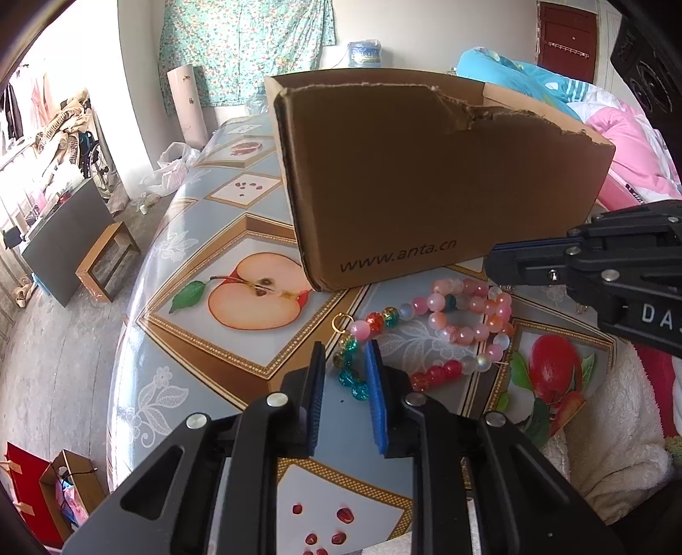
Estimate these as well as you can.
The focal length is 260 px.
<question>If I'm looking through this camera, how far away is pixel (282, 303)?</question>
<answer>around 144 millimetres</answer>
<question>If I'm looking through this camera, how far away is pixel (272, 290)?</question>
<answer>around 150 millimetres</answer>
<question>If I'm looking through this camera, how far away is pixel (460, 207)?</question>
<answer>around 121 millimetres</answer>
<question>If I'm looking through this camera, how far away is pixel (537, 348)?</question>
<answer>around 116 millimetres</answer>
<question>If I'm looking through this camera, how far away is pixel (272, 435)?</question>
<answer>around 64 millimetres</answer>
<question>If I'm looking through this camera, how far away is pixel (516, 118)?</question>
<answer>around 83 millimetres</answer>
